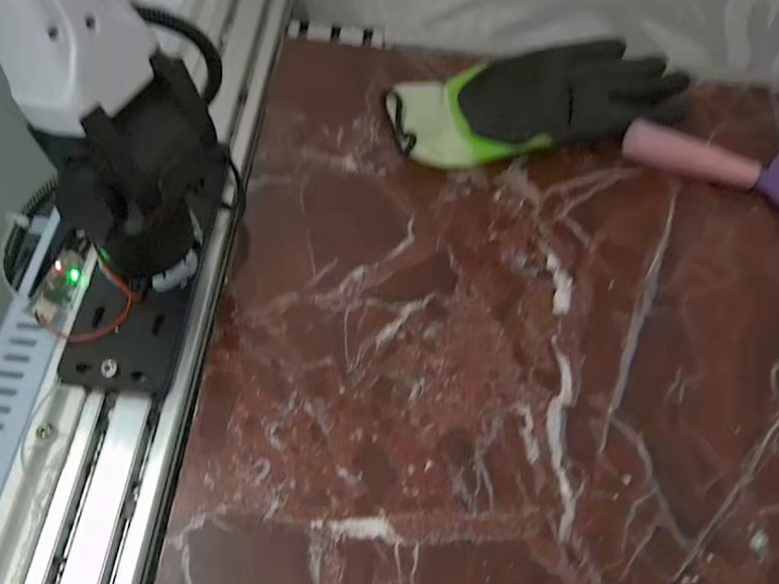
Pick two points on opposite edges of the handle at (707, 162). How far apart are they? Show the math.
Real size ~ 10.6 cm
Edges: (625, 135), (758, 179)
Apparent size = sqrt((758 - 625)**2 + (179 - 135)**2) = 140 px
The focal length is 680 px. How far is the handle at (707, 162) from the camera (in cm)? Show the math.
Distance from the camera = focal length * real size / apparent size = 680 * 10.6 / 140 = 51.5 cm
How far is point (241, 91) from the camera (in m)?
0.561
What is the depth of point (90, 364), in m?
0.426
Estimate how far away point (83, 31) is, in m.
0.309
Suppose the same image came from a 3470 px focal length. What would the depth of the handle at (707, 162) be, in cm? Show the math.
Distance from the camera = focal length * real size / apparent size = 3470 * 10.6 / 140 = 262.7 cm
